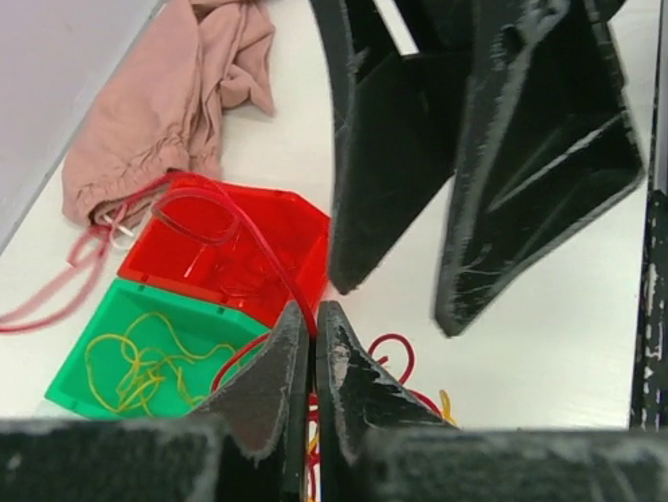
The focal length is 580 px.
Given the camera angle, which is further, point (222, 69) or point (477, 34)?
point (222, 69)

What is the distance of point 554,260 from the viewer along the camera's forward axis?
512 mm

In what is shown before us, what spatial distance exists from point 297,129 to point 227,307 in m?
0.275

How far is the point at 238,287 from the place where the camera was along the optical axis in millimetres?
581

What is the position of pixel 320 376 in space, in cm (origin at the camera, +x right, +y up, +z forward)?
(-0.2, -2.1, 9.7)

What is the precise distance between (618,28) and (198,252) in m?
0.513

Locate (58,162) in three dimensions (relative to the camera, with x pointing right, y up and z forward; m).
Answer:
(-0.382, 0.123, 0.791)

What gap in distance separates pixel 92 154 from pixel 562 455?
0.736 m

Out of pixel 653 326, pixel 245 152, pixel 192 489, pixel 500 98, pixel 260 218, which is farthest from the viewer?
pixel 245 152

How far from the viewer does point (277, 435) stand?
6.9 cm

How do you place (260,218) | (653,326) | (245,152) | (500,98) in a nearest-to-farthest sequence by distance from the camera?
(500,98)
(653,326)
(260,218)
(245,152)

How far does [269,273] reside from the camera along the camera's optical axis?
0.580 metres

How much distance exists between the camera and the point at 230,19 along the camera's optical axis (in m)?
0.777

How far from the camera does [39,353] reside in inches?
24.06

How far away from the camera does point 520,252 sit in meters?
0.176

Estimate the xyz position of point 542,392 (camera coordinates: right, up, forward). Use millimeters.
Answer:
(163, -110, 458)

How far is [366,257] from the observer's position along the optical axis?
0.714 feet

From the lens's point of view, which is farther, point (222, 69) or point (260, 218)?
point (222, 69)

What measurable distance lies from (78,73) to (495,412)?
721mm

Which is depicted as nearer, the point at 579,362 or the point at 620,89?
the point at 620,89

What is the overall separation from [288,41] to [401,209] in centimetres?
61.4

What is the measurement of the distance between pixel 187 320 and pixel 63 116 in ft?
1.491

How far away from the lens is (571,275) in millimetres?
501
